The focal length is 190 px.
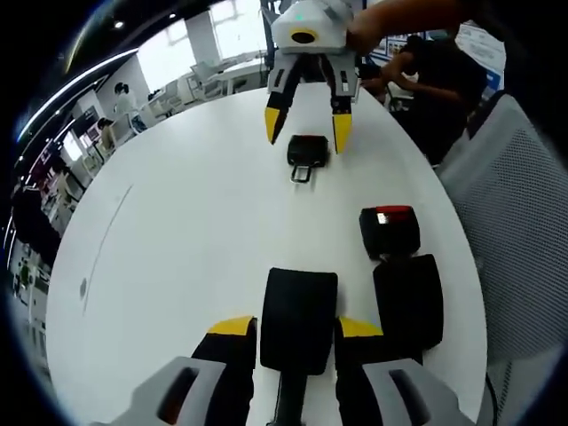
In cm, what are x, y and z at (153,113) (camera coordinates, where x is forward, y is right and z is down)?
(251.9, -276.9, -225.0)

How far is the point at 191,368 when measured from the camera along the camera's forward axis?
4.9 centimetres

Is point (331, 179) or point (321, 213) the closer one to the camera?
point (321, 213)

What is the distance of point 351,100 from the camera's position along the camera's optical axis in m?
0.178

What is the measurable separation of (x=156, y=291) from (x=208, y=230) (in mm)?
101

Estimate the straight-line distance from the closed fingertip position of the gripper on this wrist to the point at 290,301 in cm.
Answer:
1.3

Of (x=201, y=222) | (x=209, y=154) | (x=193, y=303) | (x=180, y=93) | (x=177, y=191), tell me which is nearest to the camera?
(x=193, y=303)

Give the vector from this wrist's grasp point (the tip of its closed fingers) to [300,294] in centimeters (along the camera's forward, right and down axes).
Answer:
(1.3, 0.3, -0.9)

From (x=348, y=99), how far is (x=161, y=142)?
0.484m

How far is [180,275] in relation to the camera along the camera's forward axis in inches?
7.00

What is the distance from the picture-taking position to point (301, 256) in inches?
6.96

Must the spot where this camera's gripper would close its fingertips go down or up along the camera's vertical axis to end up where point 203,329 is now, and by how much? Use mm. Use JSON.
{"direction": "down", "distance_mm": 41}

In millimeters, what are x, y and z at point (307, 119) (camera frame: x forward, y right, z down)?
(321, 31, -203)

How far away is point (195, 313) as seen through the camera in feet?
0.505

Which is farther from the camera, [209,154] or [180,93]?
[180,93]

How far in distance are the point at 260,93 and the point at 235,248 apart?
1.654 feet

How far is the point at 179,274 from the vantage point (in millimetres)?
179

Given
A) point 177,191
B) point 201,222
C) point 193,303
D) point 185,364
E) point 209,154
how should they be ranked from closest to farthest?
point 185,364, point 193,303, point 201,222, point 177,191, point 209,154

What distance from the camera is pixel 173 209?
0.234m

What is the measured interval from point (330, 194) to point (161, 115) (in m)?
4.213

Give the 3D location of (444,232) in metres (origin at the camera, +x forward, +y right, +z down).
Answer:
(0.166, 0.178, 0.010)

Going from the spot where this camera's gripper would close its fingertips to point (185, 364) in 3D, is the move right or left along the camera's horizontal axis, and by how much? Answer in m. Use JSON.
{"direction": "left", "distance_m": 0.045}

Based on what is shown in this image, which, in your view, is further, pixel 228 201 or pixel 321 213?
pixel 228 201

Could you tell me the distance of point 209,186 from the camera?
0.811 ft

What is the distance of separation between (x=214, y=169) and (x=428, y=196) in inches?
12.29

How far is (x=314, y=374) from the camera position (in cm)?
10.3

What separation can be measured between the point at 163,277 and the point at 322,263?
7.14 inches
